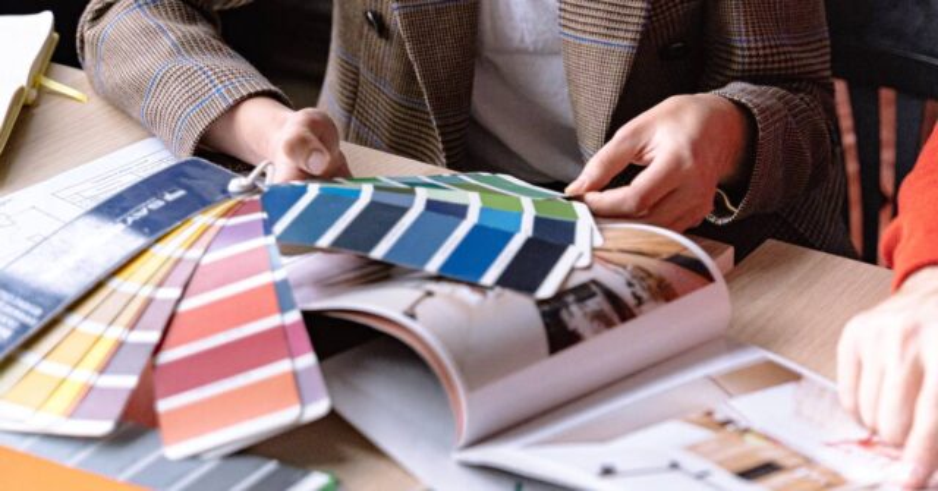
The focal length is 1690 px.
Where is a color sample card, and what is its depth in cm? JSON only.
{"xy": [441, 226], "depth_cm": 111.8}
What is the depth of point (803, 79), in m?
1.44
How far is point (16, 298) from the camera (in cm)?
113.5
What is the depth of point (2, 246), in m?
1.26
